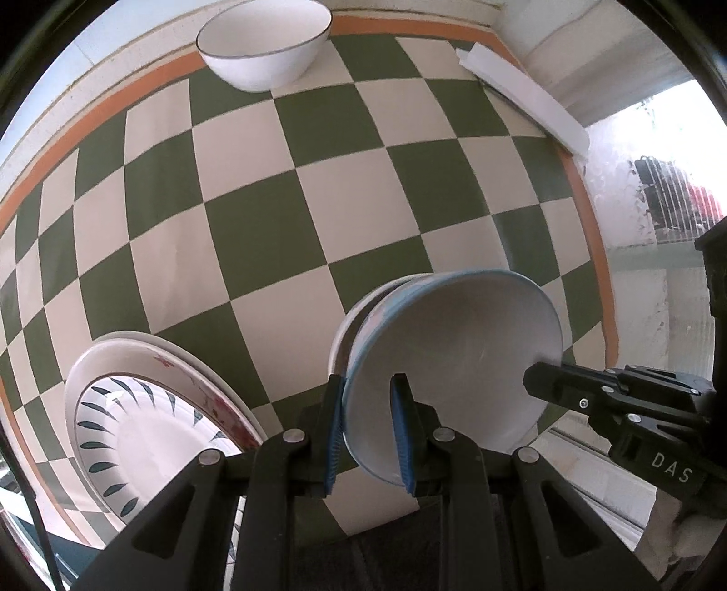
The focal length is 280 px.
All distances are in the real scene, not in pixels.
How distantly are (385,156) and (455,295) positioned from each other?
0.136 metres

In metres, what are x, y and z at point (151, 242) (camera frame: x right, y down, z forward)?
(-0.169, -0.053, 0.168)

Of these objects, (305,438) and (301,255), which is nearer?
(305,438)

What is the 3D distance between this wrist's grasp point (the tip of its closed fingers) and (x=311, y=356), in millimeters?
77

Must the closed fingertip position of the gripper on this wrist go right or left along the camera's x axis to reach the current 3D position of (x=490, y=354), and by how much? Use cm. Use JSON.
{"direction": "right", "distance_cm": 7.0}

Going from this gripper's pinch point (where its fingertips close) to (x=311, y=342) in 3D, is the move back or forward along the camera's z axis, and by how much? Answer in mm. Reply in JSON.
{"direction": "forward", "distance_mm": 66}

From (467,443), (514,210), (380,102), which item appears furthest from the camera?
(514,210)

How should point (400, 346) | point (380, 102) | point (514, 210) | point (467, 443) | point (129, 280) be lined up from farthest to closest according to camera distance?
point (514, 210)
point (380, 102)
point (129, 280)
point (400, 346)
point (467, 443)

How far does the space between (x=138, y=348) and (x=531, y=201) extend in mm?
354

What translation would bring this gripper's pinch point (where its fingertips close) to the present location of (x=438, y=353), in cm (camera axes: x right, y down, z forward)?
(4.0, -1.0, 1.7)

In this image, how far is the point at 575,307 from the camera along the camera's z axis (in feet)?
0.812

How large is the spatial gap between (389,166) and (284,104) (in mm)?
108

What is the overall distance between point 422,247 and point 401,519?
252 mm

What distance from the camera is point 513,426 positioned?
0.134 metres

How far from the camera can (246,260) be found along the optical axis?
0.608 ft

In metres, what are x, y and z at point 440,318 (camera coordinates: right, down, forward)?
(0.040, 0.005, 0.143)

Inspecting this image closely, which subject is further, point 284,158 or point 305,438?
point 284,158

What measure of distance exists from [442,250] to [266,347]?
0.154m

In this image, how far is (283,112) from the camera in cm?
18.3

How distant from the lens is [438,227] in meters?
0.212

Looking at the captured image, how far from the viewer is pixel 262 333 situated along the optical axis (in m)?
0.190

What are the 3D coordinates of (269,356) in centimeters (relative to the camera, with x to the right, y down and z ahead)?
(-6.9, 3.4, 19.1)

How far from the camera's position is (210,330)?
182mm

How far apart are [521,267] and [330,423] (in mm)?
226

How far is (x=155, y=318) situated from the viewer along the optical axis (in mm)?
172

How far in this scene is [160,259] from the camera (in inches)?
6.73
